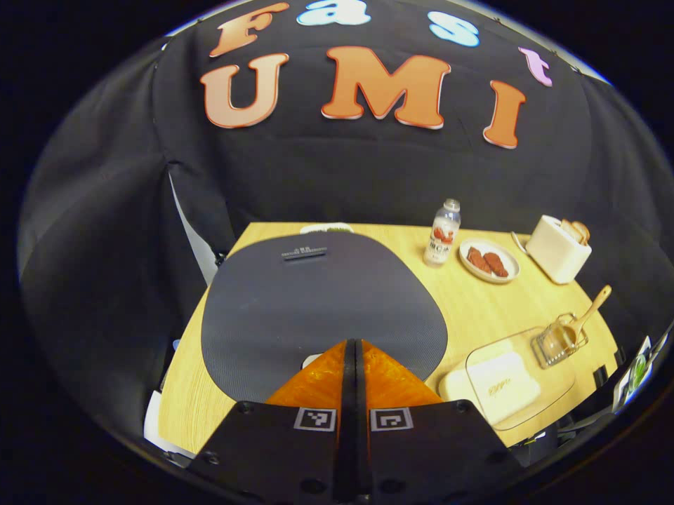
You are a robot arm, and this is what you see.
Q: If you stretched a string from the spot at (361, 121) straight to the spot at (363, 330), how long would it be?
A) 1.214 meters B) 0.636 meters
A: B) 0.636 meters
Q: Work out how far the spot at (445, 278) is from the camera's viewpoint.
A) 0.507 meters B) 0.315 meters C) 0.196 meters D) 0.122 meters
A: A) 0.507 meters
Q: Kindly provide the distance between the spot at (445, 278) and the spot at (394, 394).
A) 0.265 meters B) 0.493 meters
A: B) 0.493 meters
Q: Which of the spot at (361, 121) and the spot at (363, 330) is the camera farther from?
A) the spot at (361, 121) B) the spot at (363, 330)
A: A) the spot at (361, 121)
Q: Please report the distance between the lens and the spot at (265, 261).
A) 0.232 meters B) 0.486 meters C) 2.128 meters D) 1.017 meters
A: A) 0.232 meters
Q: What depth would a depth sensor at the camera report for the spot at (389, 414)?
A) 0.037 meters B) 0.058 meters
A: B) 0.058 meters
